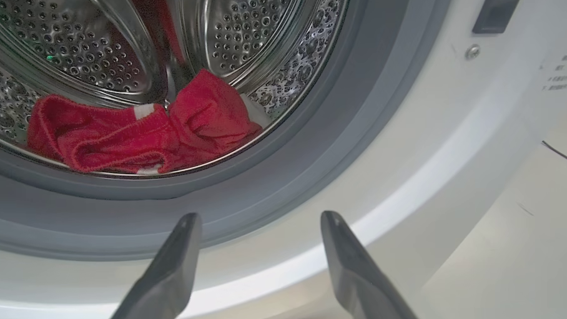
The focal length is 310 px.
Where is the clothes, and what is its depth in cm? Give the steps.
Pixel: (143, 132)
Endpoints: (29, 147), (247, 110)
Size in the image = √((247 - 29)² + (147 - 110)²) = 221 px
Actual size ≈ 17.8 cm
Distance = focal length × actual size / size in the image = 310 × 17.8 / 221 = 25.0 cm
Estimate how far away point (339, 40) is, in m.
0.19
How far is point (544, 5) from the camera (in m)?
0.15
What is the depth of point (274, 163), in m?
0.22
